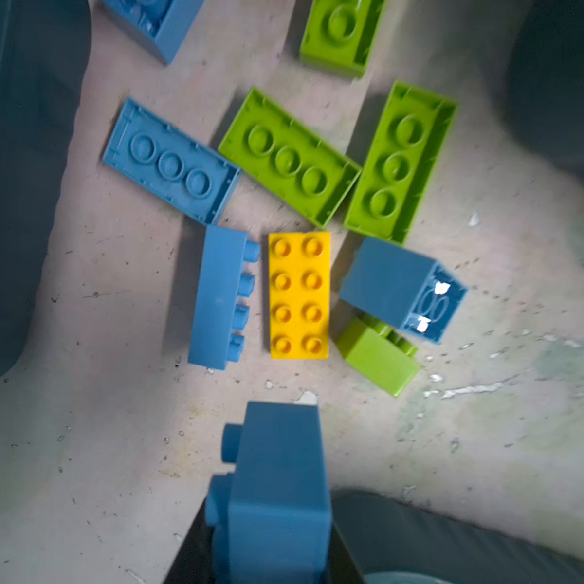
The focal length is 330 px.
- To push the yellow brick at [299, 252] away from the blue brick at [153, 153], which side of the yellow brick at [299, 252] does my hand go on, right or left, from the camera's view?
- Left.
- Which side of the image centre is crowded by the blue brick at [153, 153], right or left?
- Left.
